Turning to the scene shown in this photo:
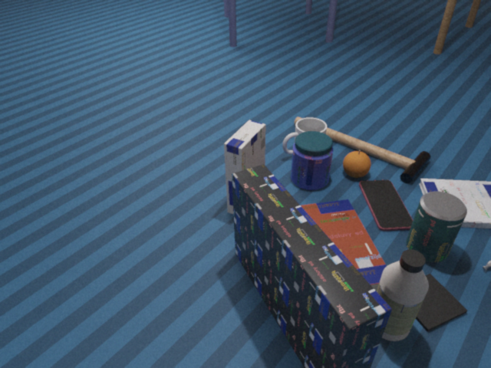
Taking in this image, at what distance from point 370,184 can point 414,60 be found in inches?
30.89

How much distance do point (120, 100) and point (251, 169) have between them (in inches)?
29.49

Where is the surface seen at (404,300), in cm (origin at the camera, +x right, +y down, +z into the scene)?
(21.4, 15.6, 54.2)

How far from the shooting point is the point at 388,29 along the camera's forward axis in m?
1.699

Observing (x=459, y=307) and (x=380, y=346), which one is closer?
(x=380, y=346)

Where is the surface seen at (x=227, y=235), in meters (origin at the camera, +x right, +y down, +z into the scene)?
(-0.035, 0.100, 0.778)

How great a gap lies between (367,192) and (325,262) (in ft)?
1.376

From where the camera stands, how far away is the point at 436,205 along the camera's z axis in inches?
26.60

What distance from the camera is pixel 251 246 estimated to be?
639 millimetres

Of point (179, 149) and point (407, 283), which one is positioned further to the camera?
point (179, 149)

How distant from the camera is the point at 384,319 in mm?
440

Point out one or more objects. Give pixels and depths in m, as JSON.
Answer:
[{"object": "jar", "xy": [311, 160], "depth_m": 0.826}, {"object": "hammer", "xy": [382, 154], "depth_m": 0.950}]

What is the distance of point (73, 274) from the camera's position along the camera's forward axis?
0.710m

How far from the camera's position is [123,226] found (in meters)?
0.801

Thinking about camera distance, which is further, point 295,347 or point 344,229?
point 344,229

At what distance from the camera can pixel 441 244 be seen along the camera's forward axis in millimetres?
686

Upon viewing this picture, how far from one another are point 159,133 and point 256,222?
0.579 meters

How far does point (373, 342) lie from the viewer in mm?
465
